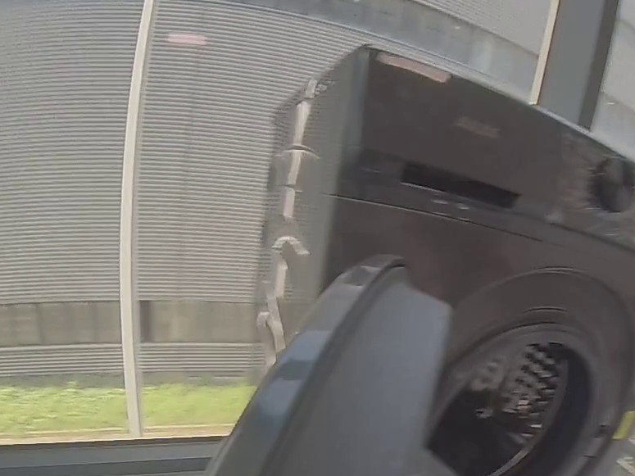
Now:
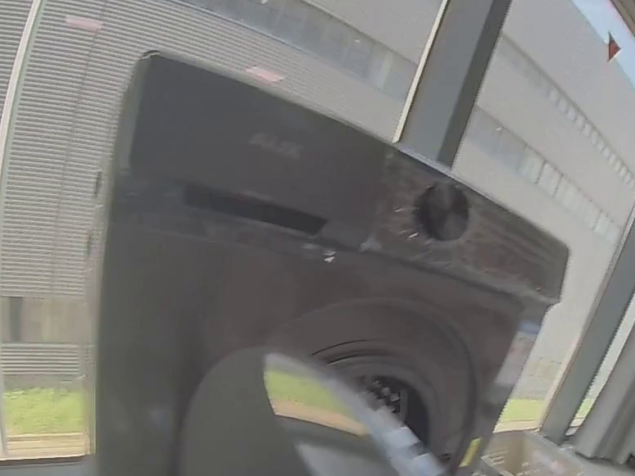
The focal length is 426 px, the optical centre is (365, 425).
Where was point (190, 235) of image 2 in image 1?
[405, 208]
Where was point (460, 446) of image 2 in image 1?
[616, 417]
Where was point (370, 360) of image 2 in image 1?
[547, 329]
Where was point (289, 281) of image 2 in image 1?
[486, 252]
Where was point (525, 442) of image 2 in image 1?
out of view
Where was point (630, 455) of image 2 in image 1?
out of view
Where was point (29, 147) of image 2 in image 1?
[183, 146]
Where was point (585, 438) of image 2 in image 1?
out of view
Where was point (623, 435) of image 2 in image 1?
out of view
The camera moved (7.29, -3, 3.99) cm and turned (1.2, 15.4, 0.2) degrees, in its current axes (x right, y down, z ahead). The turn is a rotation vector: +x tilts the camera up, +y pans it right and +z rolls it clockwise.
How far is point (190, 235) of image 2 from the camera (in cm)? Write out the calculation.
Same point in image 1: (405, 208)
Lens distortion: too large to triangulate
Depth ≈ 28.5 cm
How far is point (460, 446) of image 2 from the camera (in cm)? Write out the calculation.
Same point in image 1: (616, 417)
Lens distortion: too large to triangulate
Depth ≈ 65.9 cm
